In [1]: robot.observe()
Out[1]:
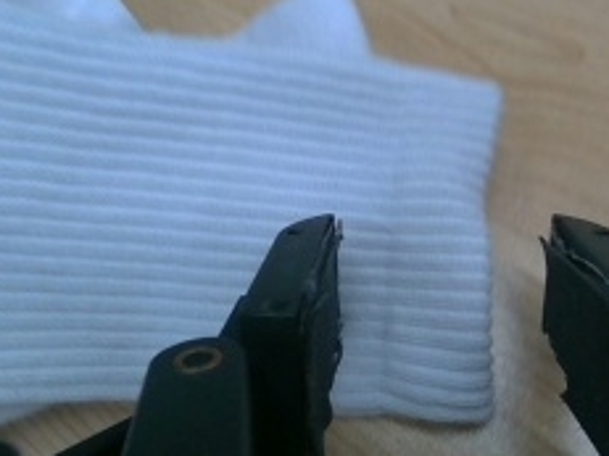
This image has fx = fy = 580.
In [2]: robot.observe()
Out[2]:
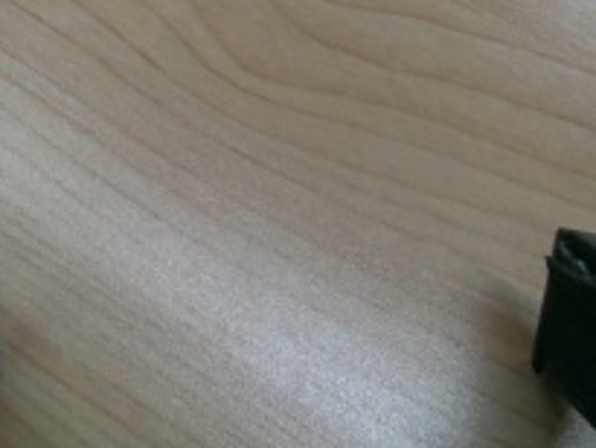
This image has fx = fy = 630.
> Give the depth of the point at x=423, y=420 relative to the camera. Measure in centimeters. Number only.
10.1
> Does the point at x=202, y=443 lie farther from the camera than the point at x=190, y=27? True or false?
false
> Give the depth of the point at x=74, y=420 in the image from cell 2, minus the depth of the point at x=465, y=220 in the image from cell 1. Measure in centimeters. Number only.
-2.3
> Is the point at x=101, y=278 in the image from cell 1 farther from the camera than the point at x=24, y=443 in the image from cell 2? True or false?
true
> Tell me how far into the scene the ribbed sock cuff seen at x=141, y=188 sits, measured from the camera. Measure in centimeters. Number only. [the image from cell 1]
13.4
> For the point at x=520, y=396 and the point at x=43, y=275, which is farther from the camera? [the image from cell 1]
point at x=43, y=275
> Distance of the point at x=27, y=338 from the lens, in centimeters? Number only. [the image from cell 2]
9.8
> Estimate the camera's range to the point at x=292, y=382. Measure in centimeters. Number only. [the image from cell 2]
10.1
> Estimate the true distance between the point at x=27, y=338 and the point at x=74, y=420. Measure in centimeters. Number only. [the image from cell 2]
1.6
